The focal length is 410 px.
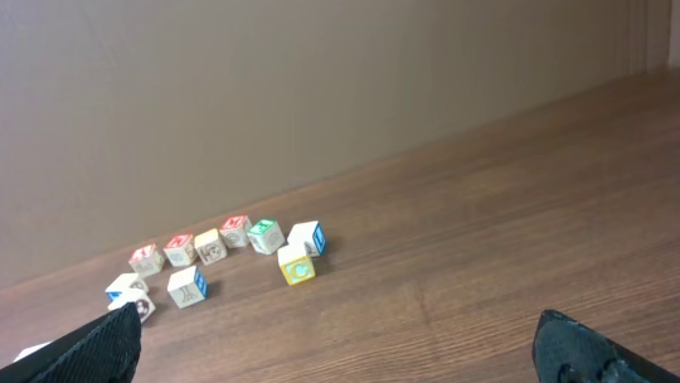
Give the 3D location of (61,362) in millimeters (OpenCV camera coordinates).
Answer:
(-47, 29, 69)

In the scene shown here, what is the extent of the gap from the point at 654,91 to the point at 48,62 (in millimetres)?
817

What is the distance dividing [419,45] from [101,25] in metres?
0.425

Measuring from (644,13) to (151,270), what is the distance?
0.777 metres

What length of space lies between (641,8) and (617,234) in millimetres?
424

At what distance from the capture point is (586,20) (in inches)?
22.59

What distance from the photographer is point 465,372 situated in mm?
283

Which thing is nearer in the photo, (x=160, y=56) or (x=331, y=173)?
(x=160, y=56)

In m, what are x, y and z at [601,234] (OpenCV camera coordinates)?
(0.226, 0.037, 0.354)

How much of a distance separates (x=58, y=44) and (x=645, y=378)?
0.656 m

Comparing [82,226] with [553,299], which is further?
[82,226]

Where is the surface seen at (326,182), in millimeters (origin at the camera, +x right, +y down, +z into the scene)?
(-20, -15, 627)

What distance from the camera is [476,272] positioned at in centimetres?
36.1

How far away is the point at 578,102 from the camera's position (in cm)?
59.2

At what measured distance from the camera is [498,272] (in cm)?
35.3

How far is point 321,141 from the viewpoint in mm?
617

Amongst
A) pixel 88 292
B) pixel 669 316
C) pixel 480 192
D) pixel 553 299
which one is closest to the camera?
pixel 669 316

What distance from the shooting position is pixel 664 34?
594 millimetres

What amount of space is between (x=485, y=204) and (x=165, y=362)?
360 mm

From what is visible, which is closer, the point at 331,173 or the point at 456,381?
the point at 456,381

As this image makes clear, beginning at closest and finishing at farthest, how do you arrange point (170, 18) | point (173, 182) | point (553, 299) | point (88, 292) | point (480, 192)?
1. point (553, 299)
2. point (480, 192)
3. point (170, 18)
4. point (88, 292)
5. point (173, 182)

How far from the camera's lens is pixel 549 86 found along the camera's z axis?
61.4 centimetres

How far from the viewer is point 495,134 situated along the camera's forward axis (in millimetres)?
589
